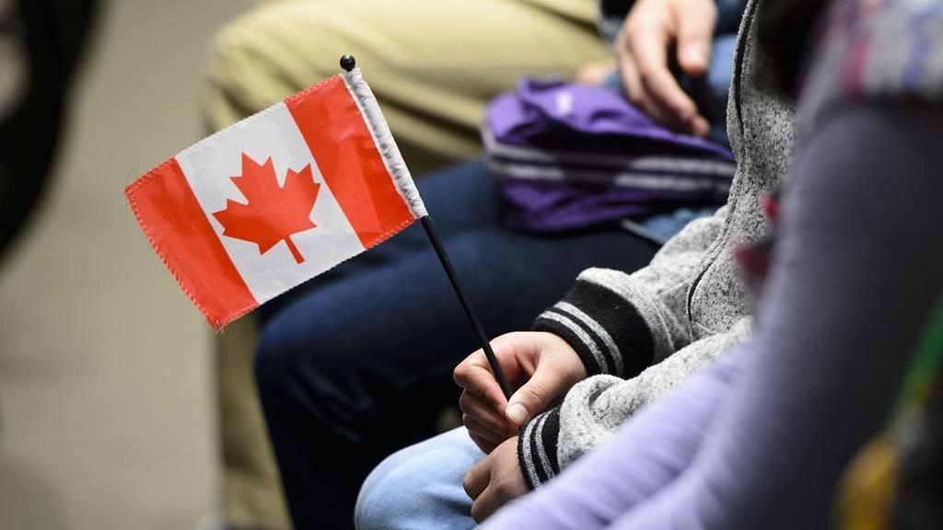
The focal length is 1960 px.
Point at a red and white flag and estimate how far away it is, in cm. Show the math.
Location: (278, 199)
Edges: (162, 256), (394, 143)
Size in the image = √((394 − 162)² + (256 − 143)²) = 258 px
True size ≈ 15.1 cm
Distance = focal length × true size ÷ size in the image = 1960 × 15.1 ÷ 258 = 114.7 cm
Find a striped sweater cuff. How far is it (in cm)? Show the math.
Location: (600, 330)
Edges: (557, 302), (651, 362)
Size in the image = √((651 − 557)² + (362 − 302)²) = 112 px
True size ≈ 6.6 cm
Distance = focal length × true size ÷ size in the image = 1960 × 6.6 ÷ 112 = 115.5 cm
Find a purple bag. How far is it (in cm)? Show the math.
Location: (593, 158)
Edges: (485, 144), (731, 179)
Size in the image = √((731 − 485)² + (179 − 144)²) = 248 px
True size ≈ 18.2 cm
Distance = focal length × true size ÷ size in the image = 1960 × 18.2 ÷ 248 = 143.8 cm
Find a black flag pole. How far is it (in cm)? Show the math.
Location: (454, 278)
Edges: (346, 54), (510, 397)
Size in the image = √((510 − 346)² + (397 − 54)²) = 380 px
True size ≈ 22.1 cm
Distance = focal length × true size ÷ size in the image = 1960 × 22.1 ÷ 380 = 114.0 cm
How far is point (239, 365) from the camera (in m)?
1.725
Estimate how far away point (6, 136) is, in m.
1.940
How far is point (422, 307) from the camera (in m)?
1.435
